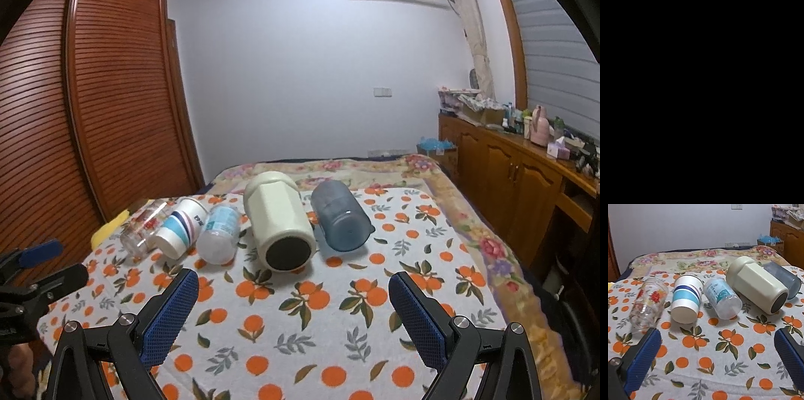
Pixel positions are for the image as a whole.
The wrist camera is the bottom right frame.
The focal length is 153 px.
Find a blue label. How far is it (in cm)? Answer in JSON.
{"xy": [722, 296], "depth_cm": 28.8}
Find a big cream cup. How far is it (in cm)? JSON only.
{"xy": [757, 288], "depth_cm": 30.4}
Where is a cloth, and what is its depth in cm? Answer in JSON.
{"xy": [719, 366], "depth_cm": 21.5}
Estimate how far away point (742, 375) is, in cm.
20.0
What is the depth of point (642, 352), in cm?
8.1
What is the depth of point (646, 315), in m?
0.249
